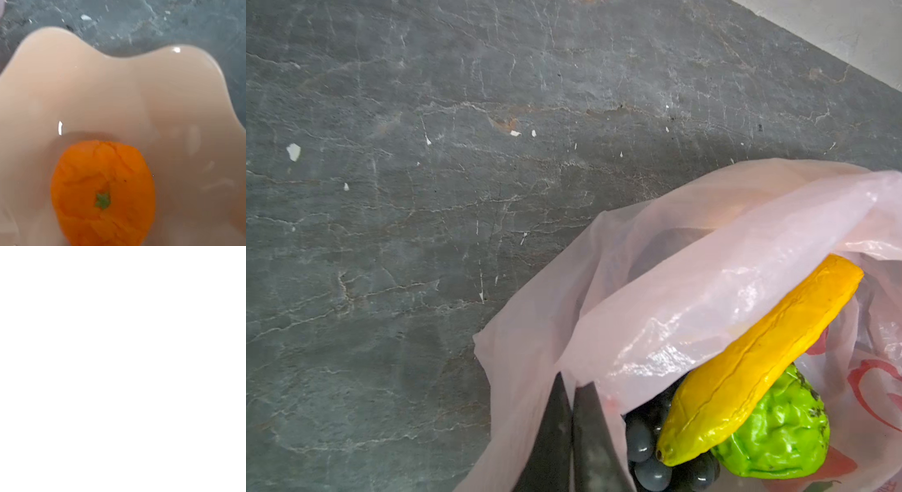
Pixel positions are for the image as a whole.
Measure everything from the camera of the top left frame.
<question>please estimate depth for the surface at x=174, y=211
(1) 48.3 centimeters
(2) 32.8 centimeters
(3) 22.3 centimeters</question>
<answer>(3) 22.3 centimeters</answer>
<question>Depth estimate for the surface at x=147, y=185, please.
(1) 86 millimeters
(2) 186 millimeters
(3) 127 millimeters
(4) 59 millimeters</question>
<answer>(2) 186 millimeters</answer>
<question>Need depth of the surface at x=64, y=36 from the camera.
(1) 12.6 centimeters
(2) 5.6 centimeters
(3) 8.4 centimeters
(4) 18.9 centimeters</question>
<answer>(4) 18.9 centimeters</answer>
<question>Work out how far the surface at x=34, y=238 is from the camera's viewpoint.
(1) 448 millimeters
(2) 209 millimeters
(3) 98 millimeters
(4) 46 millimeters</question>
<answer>(2) 209 millimeters</answer>
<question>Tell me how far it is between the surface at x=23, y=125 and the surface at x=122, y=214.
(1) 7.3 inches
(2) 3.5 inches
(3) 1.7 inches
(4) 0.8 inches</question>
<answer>(2) 3.5 inches</answer>
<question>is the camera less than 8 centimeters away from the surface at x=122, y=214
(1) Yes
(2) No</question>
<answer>(2) No</answer>
